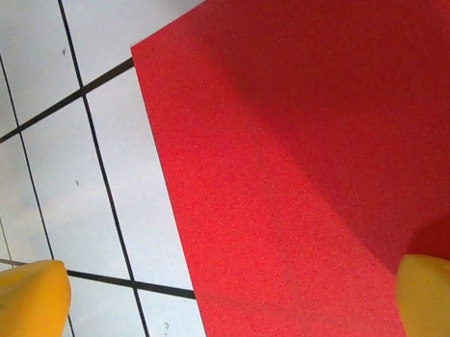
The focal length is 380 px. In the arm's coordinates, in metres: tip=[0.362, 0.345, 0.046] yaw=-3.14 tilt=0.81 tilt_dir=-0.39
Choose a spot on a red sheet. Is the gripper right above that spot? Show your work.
Red sheet: at (336, 103)
Where the gripper would land: (302, 237)
Gap right in the picture: about 0.010 m
Gap up in the picture: about 0.041 m
Picture right, in the arm's axes = (cos(yaw), sin(yaw)) = (cos(-3.14), sin(-3.14)) = (-1.000, -0.002)
Picture up, in the arm's axes = (-sin(yaw), cos(yaw)) = (0.002, -1.000)
Move = gap right * picture right + gap up * picture up = 0.010 * (-1.000, -0.002) + 0.041 * (0.002, -1.000) = (-0.010, -0.041) m
Target = tip + move = (0.362, 0.345) + (-0.010, -0.041) = (0.352, 0.304) m
Length of the move = sqrt((-0.010)^2 + (-0.041)^2) = 0.042 m
Lined up (within 0.02 m)? 0.042 >= 0.02, so no
